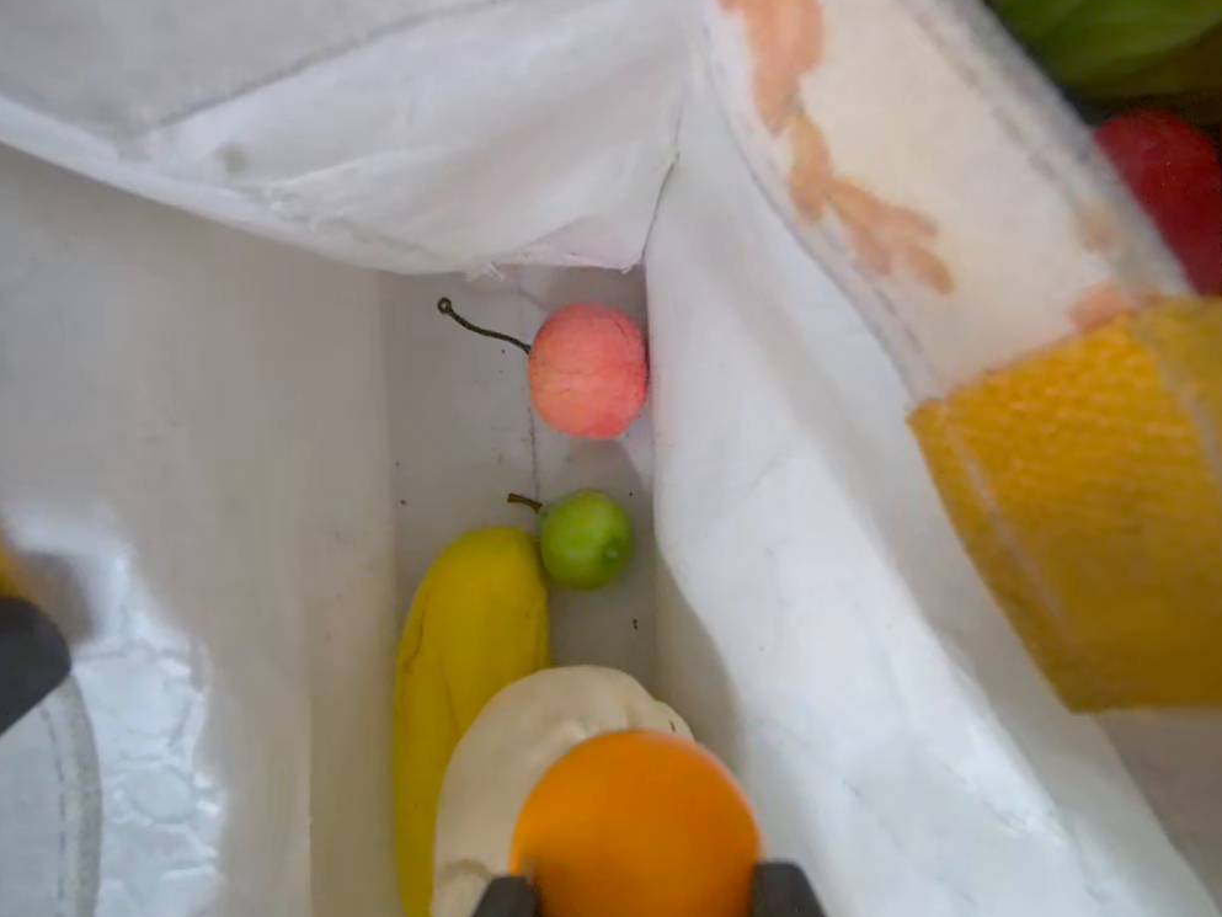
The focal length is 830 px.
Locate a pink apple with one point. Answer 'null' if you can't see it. x=590, y=371
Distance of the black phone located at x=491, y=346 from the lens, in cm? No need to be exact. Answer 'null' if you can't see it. null
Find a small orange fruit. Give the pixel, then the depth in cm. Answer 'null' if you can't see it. x=639, y=888, 9 centimeters
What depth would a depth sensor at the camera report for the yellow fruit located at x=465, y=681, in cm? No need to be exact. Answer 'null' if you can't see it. 24
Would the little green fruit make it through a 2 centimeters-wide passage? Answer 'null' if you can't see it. No.
